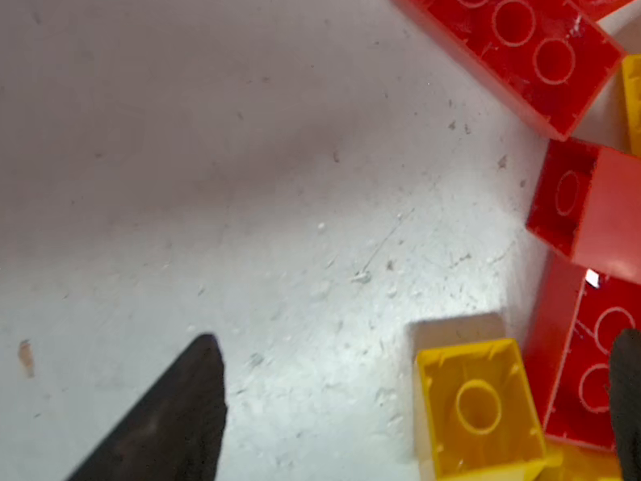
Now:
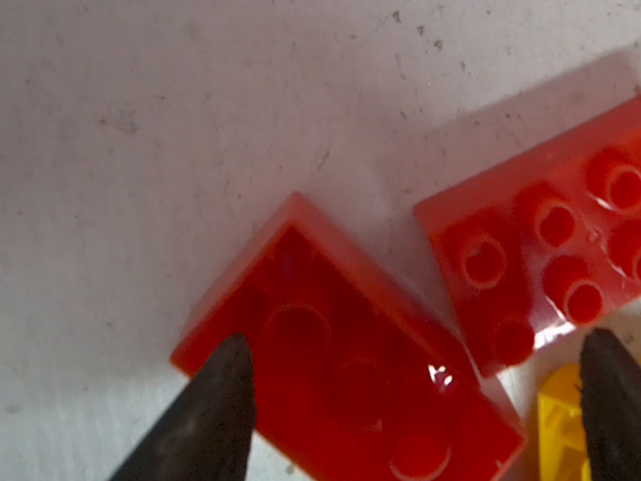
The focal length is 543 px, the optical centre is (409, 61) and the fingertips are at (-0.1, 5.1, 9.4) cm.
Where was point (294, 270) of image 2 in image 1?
out of view
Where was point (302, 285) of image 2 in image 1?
out of view
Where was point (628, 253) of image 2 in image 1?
out of view
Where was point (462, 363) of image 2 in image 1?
[578, 11]
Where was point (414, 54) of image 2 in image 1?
out of view
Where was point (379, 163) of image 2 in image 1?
out of view
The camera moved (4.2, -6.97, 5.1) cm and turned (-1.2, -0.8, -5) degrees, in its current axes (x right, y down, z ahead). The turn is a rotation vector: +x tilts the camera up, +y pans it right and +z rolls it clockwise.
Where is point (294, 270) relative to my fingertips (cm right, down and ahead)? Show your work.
Same point in image 1: out of view, so can't triangulate
Estimated depth ≈ 10.0 cm
Right of the camera ≈ -2.1 cm
Down from the camera ≈ 3.6 cm
Offset = (right, down, depth) − fingertips = (-2.1, 3.6, 10.0) − (-0.1, 5.1, 9.4) = (-2.0, -1.5, 0.6) cm
If I closed now, would that point be between the fingertips? maybe
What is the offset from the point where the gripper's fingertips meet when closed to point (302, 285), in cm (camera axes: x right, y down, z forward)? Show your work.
Same point in image 1: out of view, so can't triangulate
Estimated depth ≈ 10.1 cm
Right of the camera ≈ -2.0 cm
Down from the camera ≈ 3.9 cm
Offset = (right, down, depth) − fingertips = (-2.0, 3.9, 10.1) − (-0.1, 5.1, 9.4) = (-1.9, -1.2, 0.7) cm
If I closed now, would that point be between the fingertips? maybe
